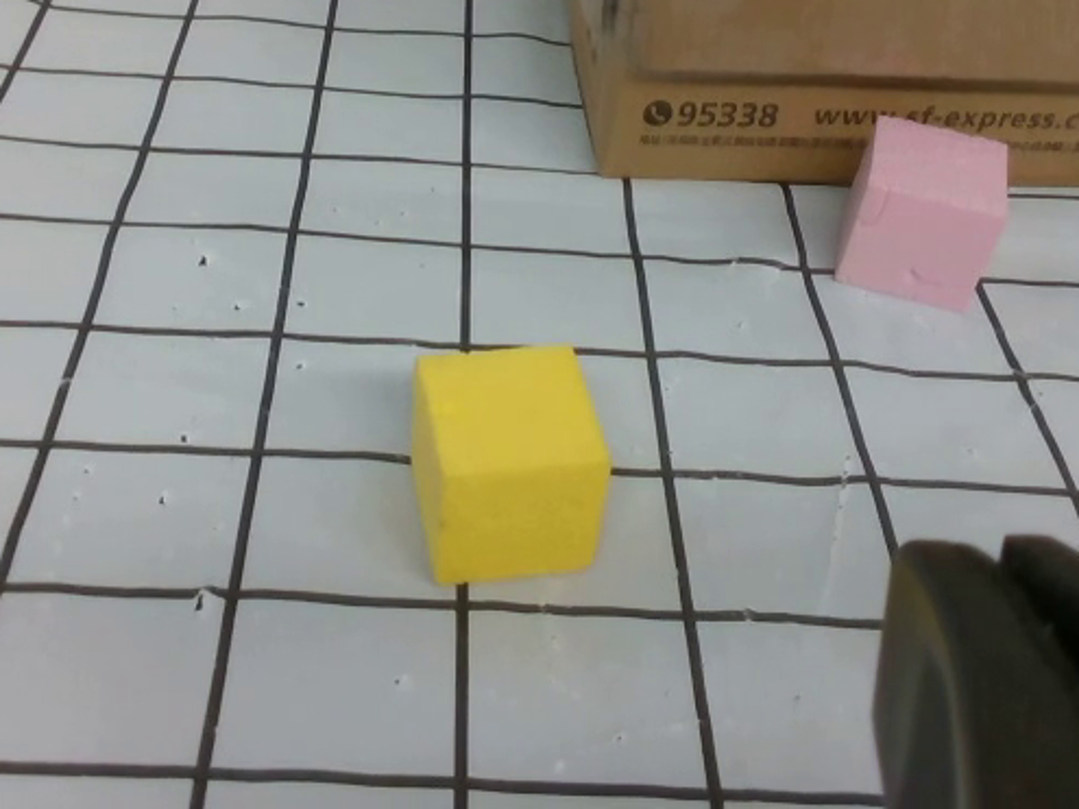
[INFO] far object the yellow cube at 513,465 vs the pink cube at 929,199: The pink cube.
